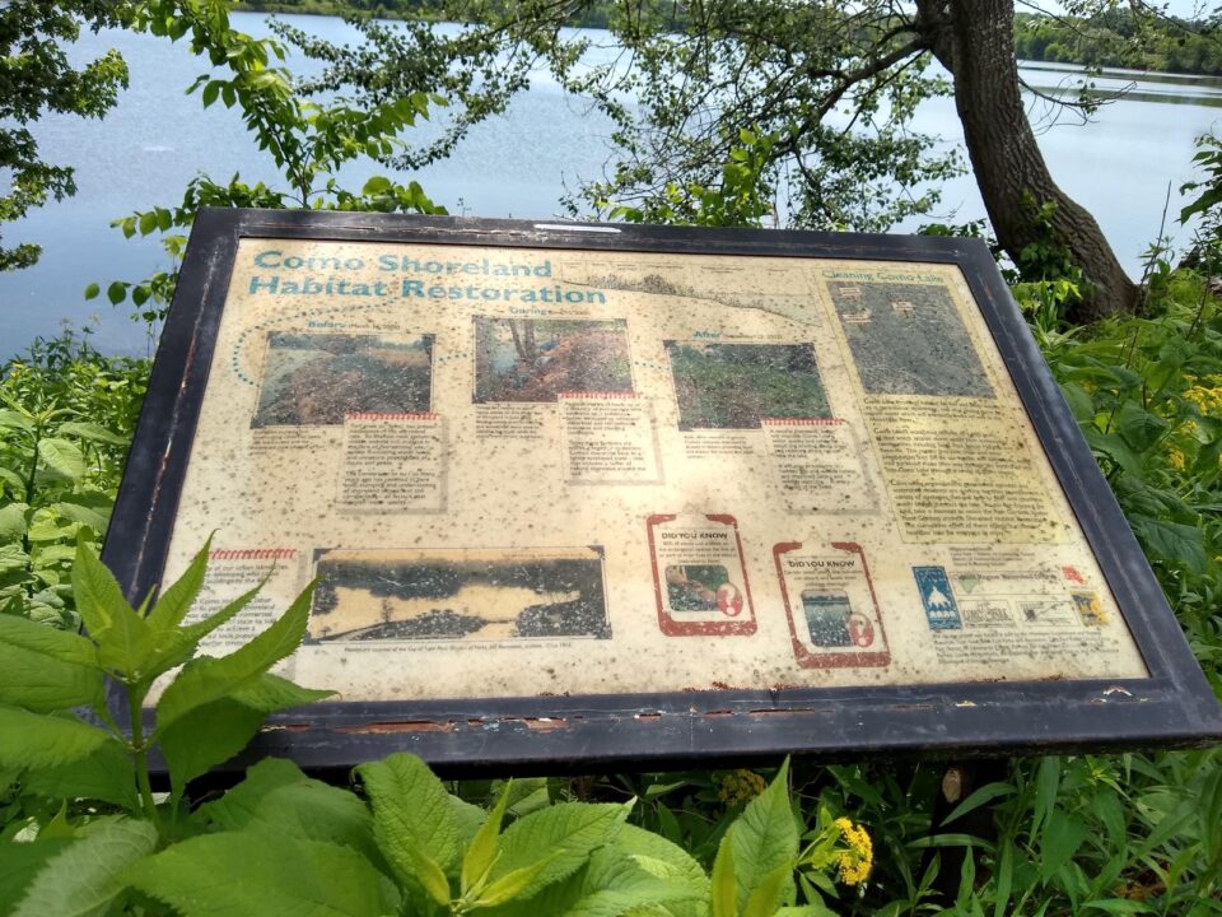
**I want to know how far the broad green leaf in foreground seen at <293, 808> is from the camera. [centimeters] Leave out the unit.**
93

